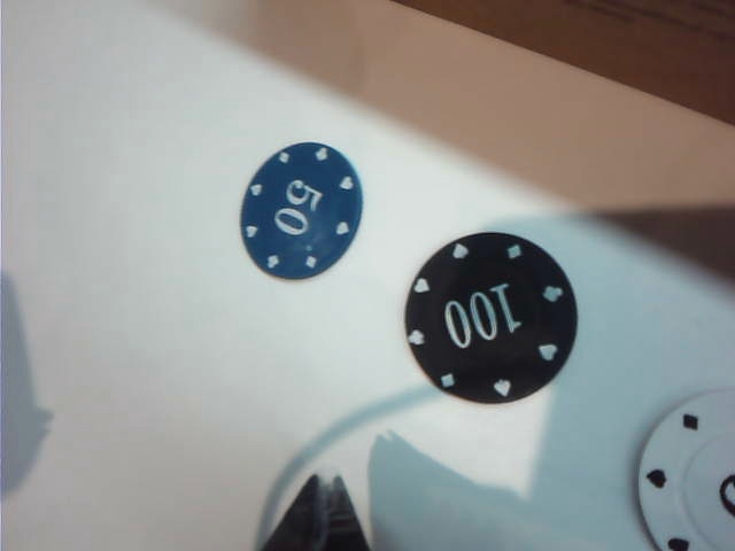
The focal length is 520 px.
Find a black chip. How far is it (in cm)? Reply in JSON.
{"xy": [490, 309], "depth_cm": 11.9}
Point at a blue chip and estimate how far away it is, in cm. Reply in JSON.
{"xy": [302, 206], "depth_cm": 14.5}
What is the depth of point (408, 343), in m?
0.127
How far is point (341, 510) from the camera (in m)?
0.087
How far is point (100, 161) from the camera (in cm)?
18.6
